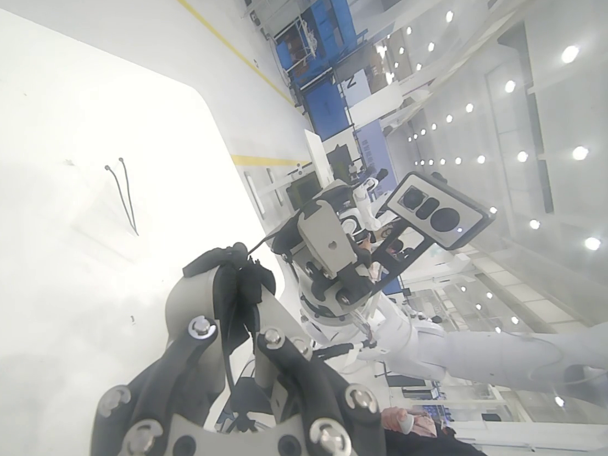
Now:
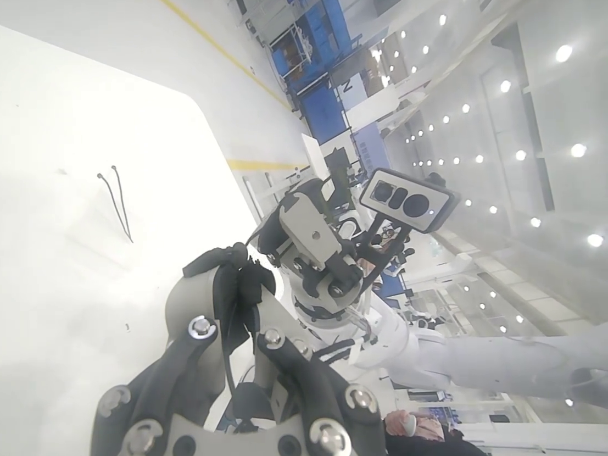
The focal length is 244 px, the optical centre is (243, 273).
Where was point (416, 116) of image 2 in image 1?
[419, 115]
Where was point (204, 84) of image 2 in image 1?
[207, 77]
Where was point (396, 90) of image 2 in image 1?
[400, 88]
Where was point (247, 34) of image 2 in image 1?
[252, 26]
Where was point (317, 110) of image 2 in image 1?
[320, 106]
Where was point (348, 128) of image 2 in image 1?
[351, 125]
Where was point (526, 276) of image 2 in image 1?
[523, 277]
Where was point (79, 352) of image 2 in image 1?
[84, 344]
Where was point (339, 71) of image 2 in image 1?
[343, 66]
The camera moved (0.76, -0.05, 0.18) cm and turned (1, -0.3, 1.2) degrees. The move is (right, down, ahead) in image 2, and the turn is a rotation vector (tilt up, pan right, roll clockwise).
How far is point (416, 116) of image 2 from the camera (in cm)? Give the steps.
In image 1: (419, 115)
Lens distortion: small
Without the rotation = (419, 115) rotated by (-1, 0.3, -1.2) degrees = (416, 117)
Parallax in y = 117 - 116 = 1 px, too small to triangulate
Estimated depth ≈ 555.2 cm
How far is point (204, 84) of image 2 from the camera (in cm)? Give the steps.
In image 1: (207, 77)
Lens distortion: small
Without the rotation = (207, 77) rotated by (-1, 0.3, -1.2) degrees = (205, 85)
Parallax in x = 205 - 204 = 1 px, too small to triangulate
Estimated depth ≈ 232.1 cm
